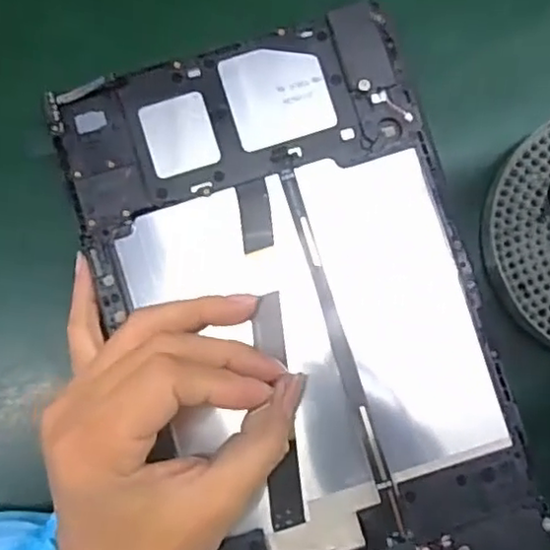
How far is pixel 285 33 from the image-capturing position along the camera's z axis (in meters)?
0.284

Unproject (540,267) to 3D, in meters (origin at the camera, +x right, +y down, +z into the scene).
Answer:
(0.120, -0.003, 0.287)

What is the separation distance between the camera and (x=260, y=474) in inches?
9.24

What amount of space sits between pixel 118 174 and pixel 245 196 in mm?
54

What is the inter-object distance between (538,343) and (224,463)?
0.493ft

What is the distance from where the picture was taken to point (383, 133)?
27.5cm

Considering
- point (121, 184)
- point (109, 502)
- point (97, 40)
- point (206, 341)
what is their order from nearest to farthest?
point (109, 502) → point (206, 341) → point (121, 184) → point (97, 40)

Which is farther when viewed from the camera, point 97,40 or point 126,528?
point 97,40

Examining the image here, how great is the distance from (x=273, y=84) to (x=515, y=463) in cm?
18.9

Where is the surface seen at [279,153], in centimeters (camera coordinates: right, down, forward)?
(0.2, -5.1, 27.7)

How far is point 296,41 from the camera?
283mm

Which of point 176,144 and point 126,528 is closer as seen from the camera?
point 126,528

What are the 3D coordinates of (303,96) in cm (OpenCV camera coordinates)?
(1.2, -7.6, 28.1)

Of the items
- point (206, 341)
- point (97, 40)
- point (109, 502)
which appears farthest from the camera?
point (97, 40)

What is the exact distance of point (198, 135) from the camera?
0.279 meters

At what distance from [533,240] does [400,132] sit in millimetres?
79

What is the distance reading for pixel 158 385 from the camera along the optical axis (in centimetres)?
21.3

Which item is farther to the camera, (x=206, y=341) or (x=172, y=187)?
(x=172, y=187)

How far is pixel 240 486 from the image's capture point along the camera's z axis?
23.3 centimetres

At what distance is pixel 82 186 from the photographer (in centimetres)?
27.7

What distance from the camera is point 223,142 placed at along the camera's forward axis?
0.278 metres

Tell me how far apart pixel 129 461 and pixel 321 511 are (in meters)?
0.091
